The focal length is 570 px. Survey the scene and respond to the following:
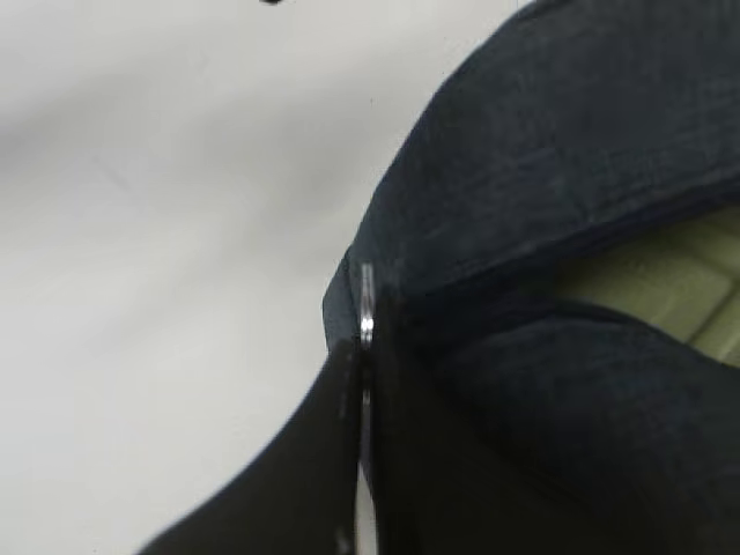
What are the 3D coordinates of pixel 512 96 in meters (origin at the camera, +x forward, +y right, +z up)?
(0.126, 0.031, 0.036)

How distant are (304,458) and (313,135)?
308mm

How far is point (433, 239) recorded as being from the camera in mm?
136

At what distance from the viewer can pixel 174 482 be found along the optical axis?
238mm

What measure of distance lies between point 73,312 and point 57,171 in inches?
3.83

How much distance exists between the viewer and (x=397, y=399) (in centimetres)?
9.1

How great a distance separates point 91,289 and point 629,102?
0.856 ft

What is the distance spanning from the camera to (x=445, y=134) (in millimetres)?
135

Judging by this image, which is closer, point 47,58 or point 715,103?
point 715,103

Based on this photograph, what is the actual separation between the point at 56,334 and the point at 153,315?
0.144ft

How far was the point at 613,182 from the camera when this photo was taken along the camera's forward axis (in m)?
0.122

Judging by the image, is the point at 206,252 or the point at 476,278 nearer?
the point at 476,278

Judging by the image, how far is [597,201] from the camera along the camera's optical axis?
12.3 cm

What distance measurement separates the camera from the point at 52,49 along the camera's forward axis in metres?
0.390

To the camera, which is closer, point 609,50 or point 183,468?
point 609,50

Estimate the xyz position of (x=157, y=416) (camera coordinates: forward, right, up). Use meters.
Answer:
(0.253, -0.095, -0.071)

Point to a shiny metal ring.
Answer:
(369, 302)

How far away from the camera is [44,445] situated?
0.242 meters
